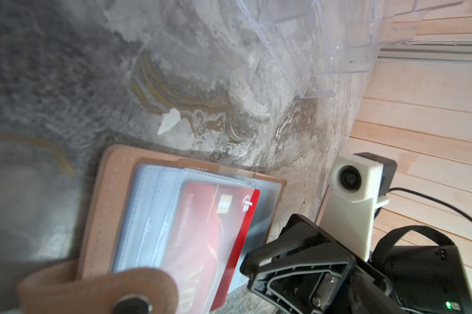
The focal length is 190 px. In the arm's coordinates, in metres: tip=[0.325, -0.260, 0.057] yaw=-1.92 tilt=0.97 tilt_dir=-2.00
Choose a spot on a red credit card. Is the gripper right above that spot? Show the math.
Red credit card: at (215, 209)
Spot straight below the gripper: (198, 250)
Gap right in the image ≈ 0.016 m
Gap up in the image ≈ 0.018 m
Image right, in the arm's axes = (cos(yaw), sin(yaw)) = (cos(-1.92), sin(-1.92)) = (-0.342, -0.940)
Image up, in the arm's axes = (-sin(yaw), cos(yaw)) = (0.940, -0.342)
Move = gap right * image right + gap up * image up = 0.016 * (-0.342, -0.940) + 0.018 * (0.940, -0.342) = (0.011, -0.021) m
New position = tip + move = (0.325, -0.260) + (0.011, -0.021) = (0.336, -0.281) m
Length of the move = sqrt(0.011^2 + (-0.021)^2) = 0.024 m
Lined up (within 0.02 m)? 0.024 >= 0.02, so no
